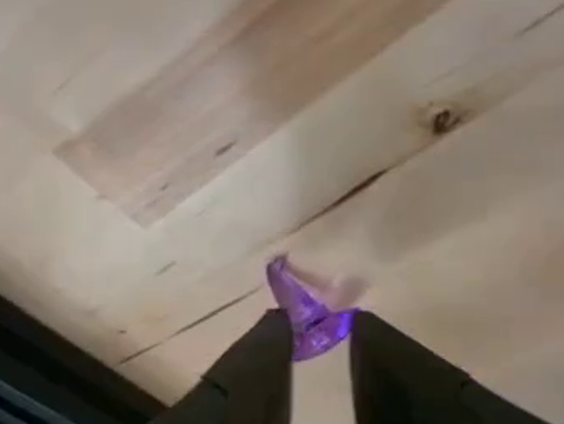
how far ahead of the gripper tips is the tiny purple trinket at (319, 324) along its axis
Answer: About 1.6 cm.
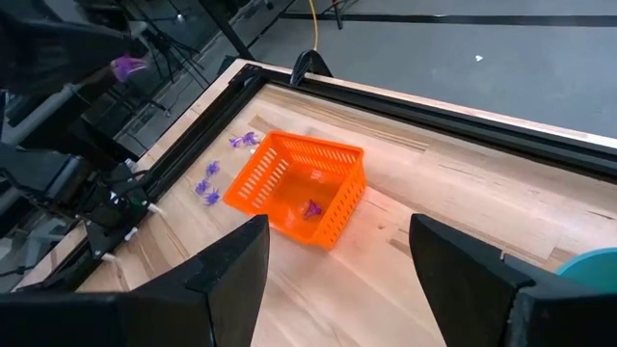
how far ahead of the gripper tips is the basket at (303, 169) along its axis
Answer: About 30.2 cm.
